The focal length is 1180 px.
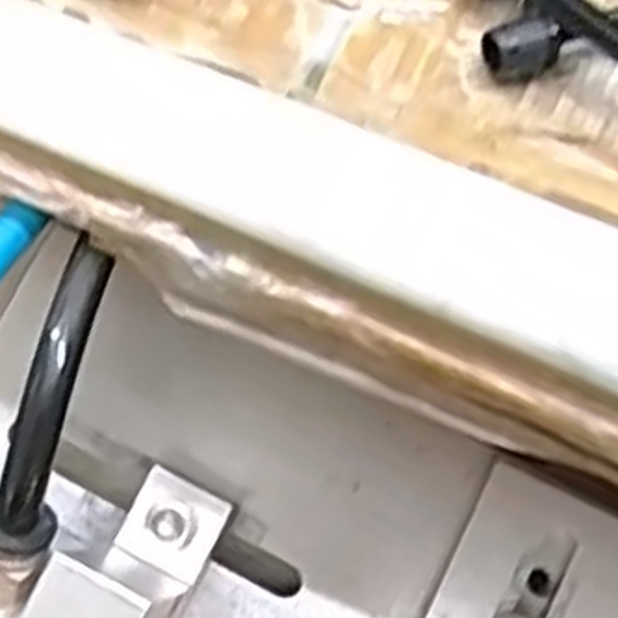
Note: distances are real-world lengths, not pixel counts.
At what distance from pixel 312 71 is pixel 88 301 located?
6.2cm

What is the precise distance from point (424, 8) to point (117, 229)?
7.6cm

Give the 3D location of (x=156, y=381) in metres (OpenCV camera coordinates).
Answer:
(-0.036, 0.017, 0.275)

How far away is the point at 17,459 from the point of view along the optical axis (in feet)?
0.667

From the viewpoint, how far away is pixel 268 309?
0.207 m

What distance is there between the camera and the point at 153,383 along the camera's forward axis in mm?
275

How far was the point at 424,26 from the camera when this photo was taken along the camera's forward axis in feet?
0.759

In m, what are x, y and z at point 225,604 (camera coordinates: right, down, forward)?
(-0.019, 0.067, 0.268)

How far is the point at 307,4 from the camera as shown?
0.765 feet

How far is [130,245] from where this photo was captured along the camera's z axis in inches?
8.34

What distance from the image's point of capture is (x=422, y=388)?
20.6 centimetres

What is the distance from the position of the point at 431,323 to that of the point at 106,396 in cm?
10.4

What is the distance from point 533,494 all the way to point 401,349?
79 mm

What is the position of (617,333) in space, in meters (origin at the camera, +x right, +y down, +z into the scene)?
(0.048, 0.004, 0.192)

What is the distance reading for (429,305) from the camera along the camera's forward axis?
0.194 metres

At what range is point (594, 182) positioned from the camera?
0.703ft
